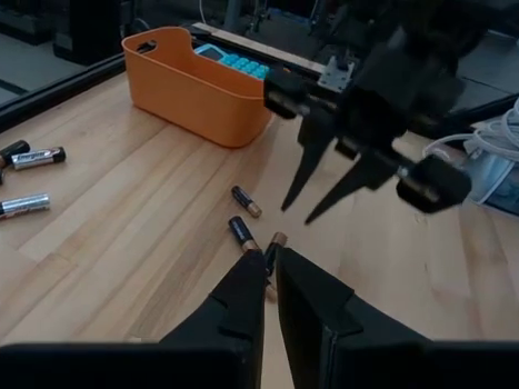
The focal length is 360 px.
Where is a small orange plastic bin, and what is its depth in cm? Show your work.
Location: (189, 89)
Endpoints: (123, 50), (269, 118)
Span in the image = √((269 − 123)² + (118 − 50)²) = 161 px
True span ≈ 19.8 cm
Distance = focal length × true span ÷ span in the image = 360 × 19.8 ÷ 161 = 44.3 cm
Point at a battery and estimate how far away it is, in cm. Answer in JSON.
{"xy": [9, 209], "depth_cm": 30.5}
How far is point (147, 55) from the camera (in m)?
0.503
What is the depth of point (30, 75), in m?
2.150
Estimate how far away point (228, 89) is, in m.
0.544
